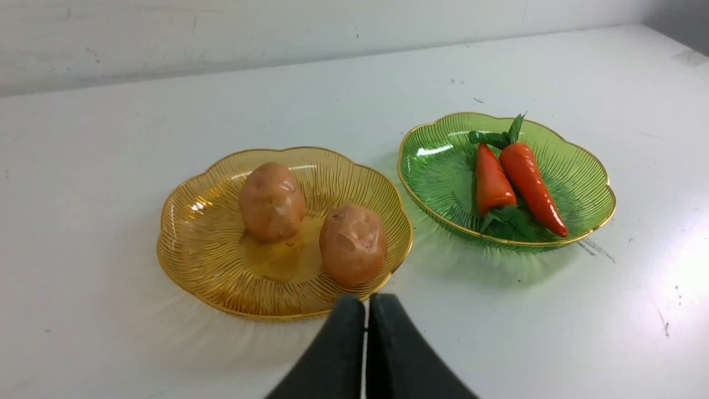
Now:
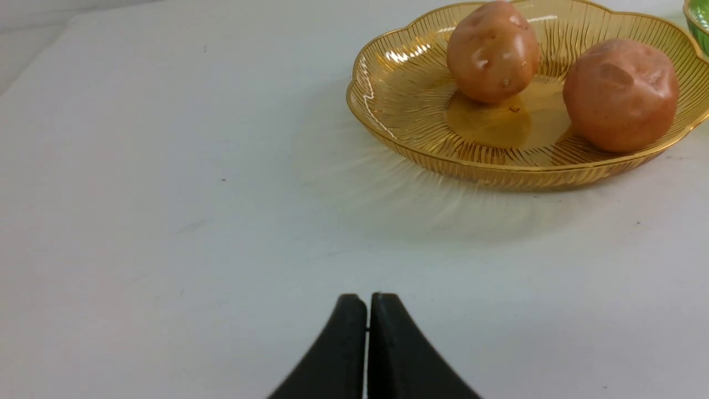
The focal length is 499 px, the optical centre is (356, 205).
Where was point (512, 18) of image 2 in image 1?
[284, 182]
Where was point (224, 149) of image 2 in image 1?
[44, 296]
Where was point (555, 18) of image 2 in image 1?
[317, 167]
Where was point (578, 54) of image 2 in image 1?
[333, 192]
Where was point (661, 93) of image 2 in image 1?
[373, 251]
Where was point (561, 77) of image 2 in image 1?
[323, 212]
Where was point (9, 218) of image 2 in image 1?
out of view
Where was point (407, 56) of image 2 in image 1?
[207, 199]
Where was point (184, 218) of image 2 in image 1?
[15, 374]
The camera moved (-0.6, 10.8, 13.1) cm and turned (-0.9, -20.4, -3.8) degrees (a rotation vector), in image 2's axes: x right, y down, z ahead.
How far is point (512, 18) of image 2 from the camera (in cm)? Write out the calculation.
In image 1: (284, 182)
Lens distortion: small
With the camera's turn undone = (284, 182) rotated by (0.9, 20.4, 3.8) degrees = (466, 175)
Shift in y = 175 - 18 = 157 px
Pixels from centre = 175 - 205 = -30 px
Depth = (focal length * move down - pixels from centre * move ahead) / shift = (499 * 10.8 - (-30) * 13.1) / 157 = (5389.2 - (-393)) / 157 = 5782.2 / 157 = 36.8 cm
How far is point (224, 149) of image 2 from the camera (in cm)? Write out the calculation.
In image 1: (44, 296)
Lens distortion: small
With the camera's turn undone = (44, 296) rotated by (0.9, 20.4, 3.8) degrees = (250, 264)
Shift in y = 264 - 149 = 115 px
Pixels from centre = 264 - 205 = 59 px
Depth = (focal length * move down - pixels from centre * move ahead) / shift = (499 * 10.8 - 59 * 13.1) / 115 = (5389.2 - 772.9) / 115 = 4616.3 / 115 = 40.1 cm
